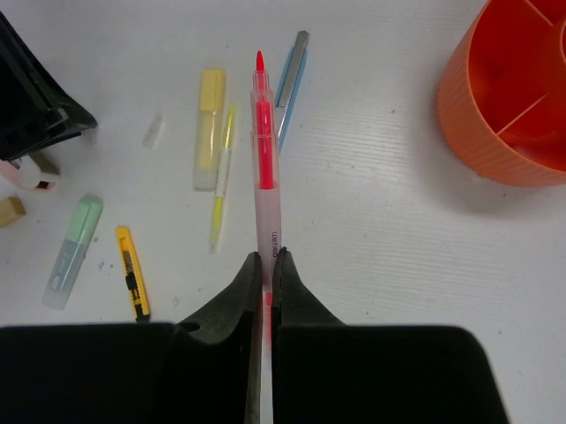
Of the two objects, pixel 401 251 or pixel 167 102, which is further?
pixel 167 102

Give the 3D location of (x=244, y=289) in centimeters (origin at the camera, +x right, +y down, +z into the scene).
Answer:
(-1.1, 2.1, 9.9)

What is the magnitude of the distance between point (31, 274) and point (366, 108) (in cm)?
38.6

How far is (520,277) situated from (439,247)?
7.4 centimetres

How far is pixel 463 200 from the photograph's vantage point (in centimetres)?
31.6

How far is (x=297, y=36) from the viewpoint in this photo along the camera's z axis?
0.339 metres

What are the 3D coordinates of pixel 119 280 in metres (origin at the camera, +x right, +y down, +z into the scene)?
(-0.168, 0.067, 0.354)

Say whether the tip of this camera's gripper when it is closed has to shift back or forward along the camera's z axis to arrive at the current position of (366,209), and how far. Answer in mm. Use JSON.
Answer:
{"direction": "forward", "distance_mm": 177}

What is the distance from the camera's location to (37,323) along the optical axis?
36.4 cm

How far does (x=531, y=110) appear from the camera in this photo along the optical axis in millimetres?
239

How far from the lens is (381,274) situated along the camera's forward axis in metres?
0.322

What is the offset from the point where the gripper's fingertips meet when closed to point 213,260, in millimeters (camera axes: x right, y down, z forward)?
(-64, 25, 194)

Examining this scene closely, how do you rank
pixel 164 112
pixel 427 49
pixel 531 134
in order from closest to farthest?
pixel 531 134
pixel 427 49
pixel 164 112

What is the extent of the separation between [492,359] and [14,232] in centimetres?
49.2

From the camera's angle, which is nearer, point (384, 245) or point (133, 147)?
point (384, 245)

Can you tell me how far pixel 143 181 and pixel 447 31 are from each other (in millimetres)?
329

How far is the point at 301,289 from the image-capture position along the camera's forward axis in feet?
0.327

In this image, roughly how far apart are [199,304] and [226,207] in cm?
9.9

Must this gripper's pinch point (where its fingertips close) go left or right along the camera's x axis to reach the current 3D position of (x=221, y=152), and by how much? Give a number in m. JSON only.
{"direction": "left", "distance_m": 0.056}

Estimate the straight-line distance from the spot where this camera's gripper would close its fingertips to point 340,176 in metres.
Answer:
0.198

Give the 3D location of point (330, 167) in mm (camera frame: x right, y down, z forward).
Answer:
(43, -45, 332)

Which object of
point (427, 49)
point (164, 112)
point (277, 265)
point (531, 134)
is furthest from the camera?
point (164, 112)

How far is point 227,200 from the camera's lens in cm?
34.4

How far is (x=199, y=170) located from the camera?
1.116 ft

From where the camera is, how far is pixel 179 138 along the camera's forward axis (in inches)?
13.89

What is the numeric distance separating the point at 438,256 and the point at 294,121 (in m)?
0.184

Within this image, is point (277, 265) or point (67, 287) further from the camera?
point (67, 287)
